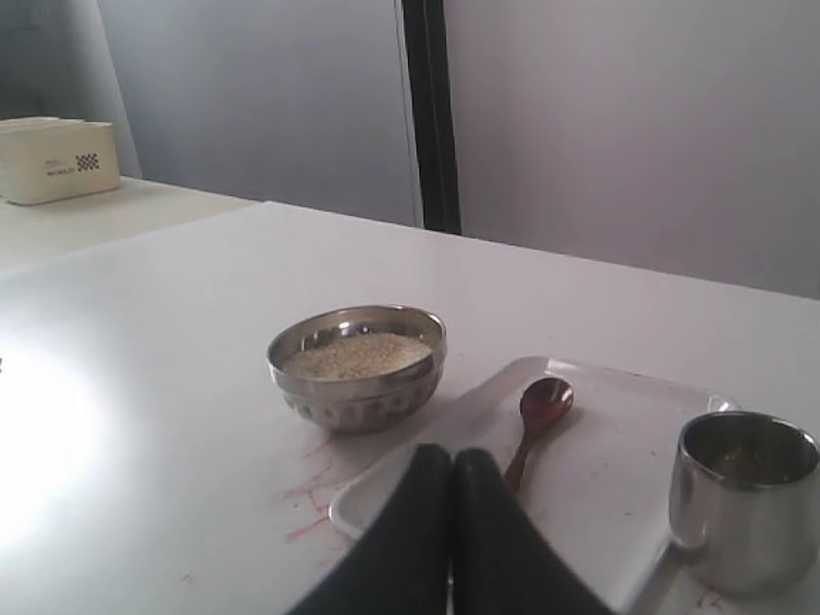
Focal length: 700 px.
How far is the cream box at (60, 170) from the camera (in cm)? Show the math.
Real size ≈ 19.6 cm
Opposite edges: (60, 118), (60, 199)
Size in the image = 199 − 118 = 81 px
Distance from the camera = focal length × real size / size in the image = 700 × 19.6 / 81 = 169.4 cm
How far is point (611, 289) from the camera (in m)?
0.79
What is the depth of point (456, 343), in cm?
69.4
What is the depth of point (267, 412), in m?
0.60
